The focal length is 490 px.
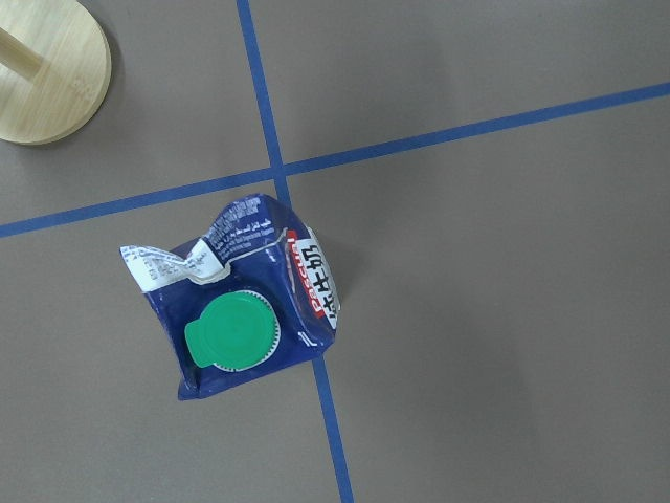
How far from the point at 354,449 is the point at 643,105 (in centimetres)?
36.6

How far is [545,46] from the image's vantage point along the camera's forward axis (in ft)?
1.314

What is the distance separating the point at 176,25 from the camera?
0.405 m

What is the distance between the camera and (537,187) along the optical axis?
39.7cm

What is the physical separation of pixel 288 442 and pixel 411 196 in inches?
8.76

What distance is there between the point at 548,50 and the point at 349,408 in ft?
1.097

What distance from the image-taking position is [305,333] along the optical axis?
20.6 centimetres

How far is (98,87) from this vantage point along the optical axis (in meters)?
0.392

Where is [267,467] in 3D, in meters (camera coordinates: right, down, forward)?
(-0.055, 0.171, 0.391)

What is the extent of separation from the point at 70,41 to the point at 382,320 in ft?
1.111

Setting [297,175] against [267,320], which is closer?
[267,320]

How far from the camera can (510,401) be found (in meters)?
0.390

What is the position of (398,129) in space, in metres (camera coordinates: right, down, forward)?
(0.051, -0.102, 0.400)

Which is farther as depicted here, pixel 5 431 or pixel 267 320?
pixel 5 431

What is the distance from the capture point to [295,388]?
15.47 inches

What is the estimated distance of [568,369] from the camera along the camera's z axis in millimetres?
391

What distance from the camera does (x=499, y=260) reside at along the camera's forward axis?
0.395 metres

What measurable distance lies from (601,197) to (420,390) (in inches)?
8.45

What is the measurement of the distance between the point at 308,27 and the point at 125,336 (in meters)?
0.295

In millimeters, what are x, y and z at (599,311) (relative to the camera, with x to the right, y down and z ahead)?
(213, 46, 392)

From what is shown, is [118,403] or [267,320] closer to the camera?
[267,320]
